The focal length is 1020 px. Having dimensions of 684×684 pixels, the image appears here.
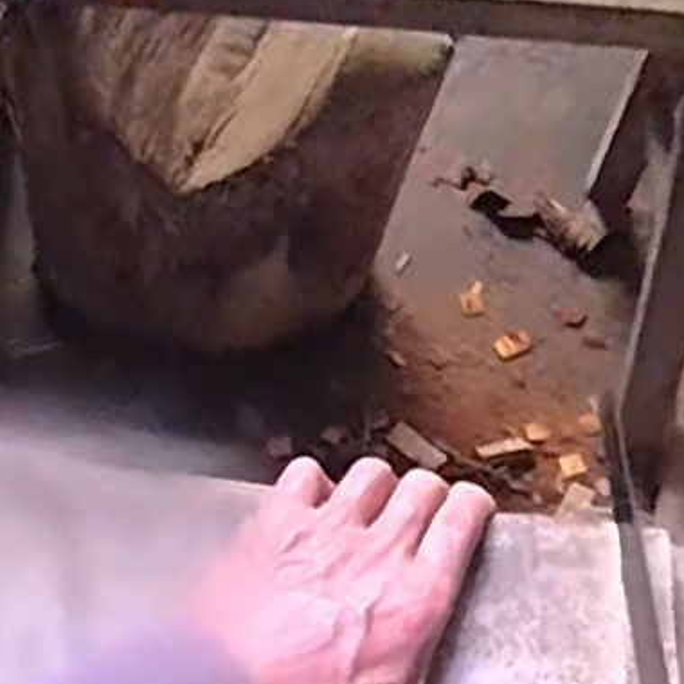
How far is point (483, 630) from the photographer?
423 mm

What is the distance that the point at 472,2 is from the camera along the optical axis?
70.8cm

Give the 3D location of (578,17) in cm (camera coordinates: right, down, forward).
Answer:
(15.7, -21.4, 70.6)

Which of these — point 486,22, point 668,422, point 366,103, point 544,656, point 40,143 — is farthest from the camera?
point 668,422

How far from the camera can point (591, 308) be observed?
1.173m

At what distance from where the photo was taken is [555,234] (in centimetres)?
119.6

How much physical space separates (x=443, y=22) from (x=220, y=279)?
0.307 metres

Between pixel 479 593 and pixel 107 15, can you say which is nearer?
pixel 479 593

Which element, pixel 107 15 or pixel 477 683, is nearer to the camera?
pixel 477 683

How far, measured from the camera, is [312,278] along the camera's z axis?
0.961 metres

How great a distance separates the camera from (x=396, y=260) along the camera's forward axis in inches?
46.22

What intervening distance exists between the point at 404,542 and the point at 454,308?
0.749 meters

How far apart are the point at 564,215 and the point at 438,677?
857 millimetres

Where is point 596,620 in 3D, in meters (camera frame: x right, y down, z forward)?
(0.109, 0.119, 0.430)

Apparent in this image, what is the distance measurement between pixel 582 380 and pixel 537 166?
0.982 ft

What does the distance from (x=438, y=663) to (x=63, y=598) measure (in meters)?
0.155

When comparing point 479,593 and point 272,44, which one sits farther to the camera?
point 272,44

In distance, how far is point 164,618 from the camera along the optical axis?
1.290 feet

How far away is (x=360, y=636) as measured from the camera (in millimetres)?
381

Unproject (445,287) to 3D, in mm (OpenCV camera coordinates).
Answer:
(116, -60, 1162)

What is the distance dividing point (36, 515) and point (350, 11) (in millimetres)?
423

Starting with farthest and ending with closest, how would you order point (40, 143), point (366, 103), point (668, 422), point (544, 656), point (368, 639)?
point (668, 422) > point (40, 143) > point (366, 103) > point (544, 656) > point (368, 639)

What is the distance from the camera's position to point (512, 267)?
1189 mm
